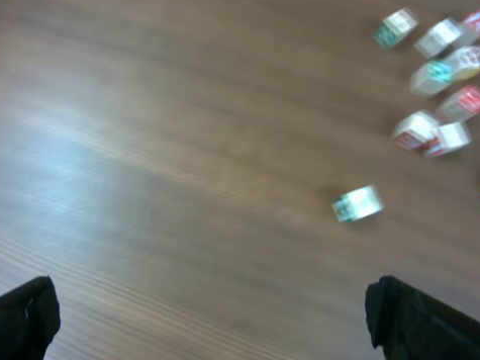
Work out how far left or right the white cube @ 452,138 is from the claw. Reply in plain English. The TCP must translate sideways to align with the white cube @ 452,138, by 28.1 cm to the right.
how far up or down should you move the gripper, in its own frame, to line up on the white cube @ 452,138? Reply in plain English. The TCP, moving up or down in the gripper's frame to center on the white cube @ 452,138, needs to go 5.6 cm down.
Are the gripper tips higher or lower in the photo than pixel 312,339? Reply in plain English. The gripper tips are higher in the photo.
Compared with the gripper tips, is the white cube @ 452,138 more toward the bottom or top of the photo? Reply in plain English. The white cube @ 452,138 is nearer the top of the photo than the gripper tips.
